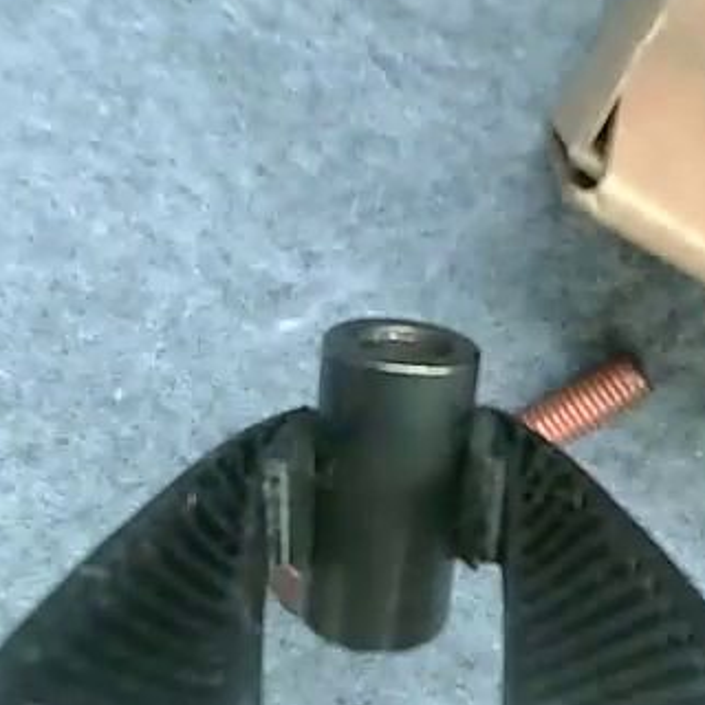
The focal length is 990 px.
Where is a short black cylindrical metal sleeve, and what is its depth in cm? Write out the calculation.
Pixel: (399, 380)
Opposite edges: (378, 648), (403, 321)
Size in pixels = sqrt((403 - 378)^2 + (648 - 321)^2) = 328 px
Actual size ≈ 3.8 cm
Distance from the camera = focal length * actual size / size in pixels = 990 * 3.8 / 328 = 11.5 cm
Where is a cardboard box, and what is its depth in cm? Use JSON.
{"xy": [692, 148], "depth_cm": 13.0}
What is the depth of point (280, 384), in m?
0.179
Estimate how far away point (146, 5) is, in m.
0.163
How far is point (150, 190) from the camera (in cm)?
17.1
